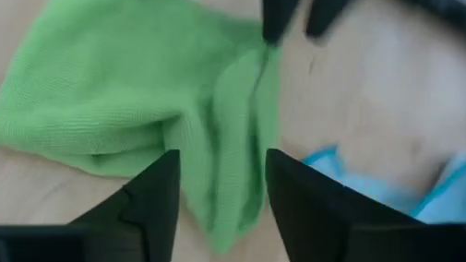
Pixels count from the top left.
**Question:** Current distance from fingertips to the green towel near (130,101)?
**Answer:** Something like 3.7 inches.

